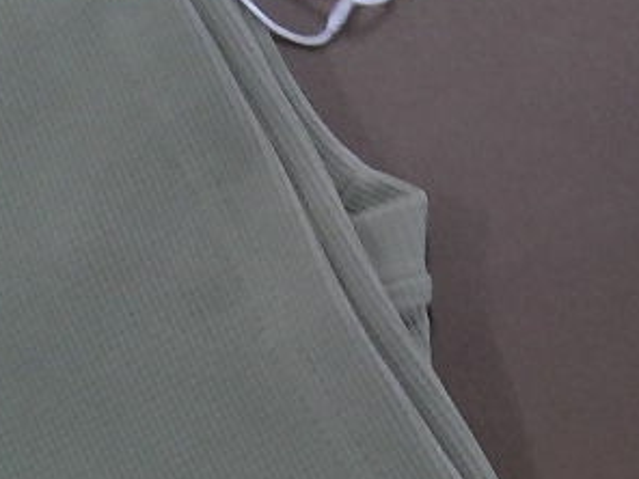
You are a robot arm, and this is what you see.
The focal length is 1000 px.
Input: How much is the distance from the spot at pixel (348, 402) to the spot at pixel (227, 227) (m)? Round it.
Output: 0.05
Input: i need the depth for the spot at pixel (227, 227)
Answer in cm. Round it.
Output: 24
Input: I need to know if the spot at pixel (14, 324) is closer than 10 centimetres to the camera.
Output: No.
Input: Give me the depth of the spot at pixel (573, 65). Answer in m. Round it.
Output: 0.24
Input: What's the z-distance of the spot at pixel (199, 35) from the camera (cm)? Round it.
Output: 25
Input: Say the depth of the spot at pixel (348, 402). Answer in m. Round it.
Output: 0.23
